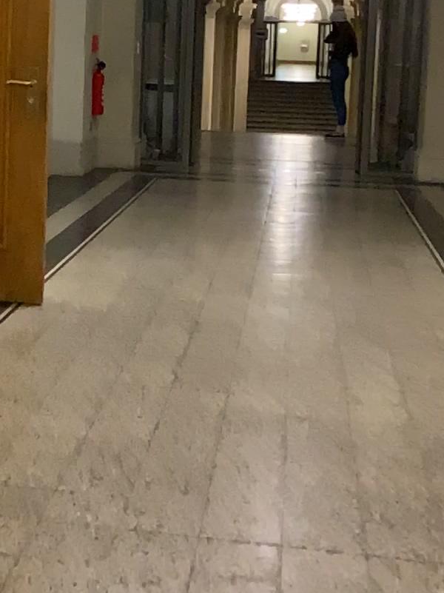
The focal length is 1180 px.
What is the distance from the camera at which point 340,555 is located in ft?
9.60

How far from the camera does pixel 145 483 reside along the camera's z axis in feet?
10.7

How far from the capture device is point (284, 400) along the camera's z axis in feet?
13.3

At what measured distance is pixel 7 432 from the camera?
11.8ft

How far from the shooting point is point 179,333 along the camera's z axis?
4.85 metres

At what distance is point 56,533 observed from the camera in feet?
9.59

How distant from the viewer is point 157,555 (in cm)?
284
